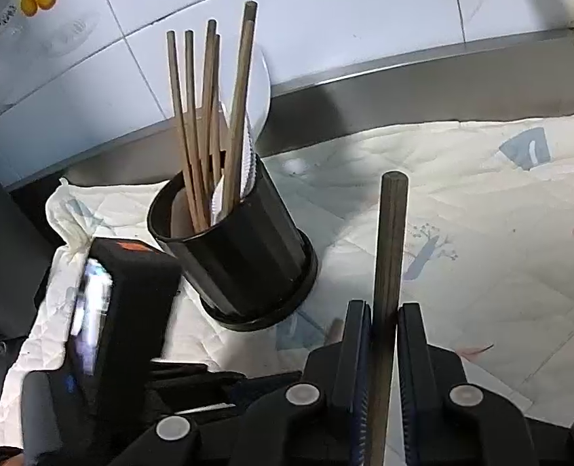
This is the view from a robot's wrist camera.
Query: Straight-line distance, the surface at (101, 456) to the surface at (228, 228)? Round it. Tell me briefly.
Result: Estimated: 17 centimeters.
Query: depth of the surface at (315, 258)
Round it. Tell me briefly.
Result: It's 37 centimeters away.
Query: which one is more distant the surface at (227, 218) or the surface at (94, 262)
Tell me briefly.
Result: The surface at (227, 218).
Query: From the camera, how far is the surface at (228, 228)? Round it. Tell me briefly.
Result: Somewhere near 28 centimeters.
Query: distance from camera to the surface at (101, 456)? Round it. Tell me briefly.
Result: It's about 14 centimeters away.
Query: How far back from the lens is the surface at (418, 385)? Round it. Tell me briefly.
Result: Depth: 8 centimeters.
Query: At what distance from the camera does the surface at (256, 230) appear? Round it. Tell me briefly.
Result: 30 centimeters or so.
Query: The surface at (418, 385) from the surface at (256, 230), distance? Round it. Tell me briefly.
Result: approx 22 centimeters
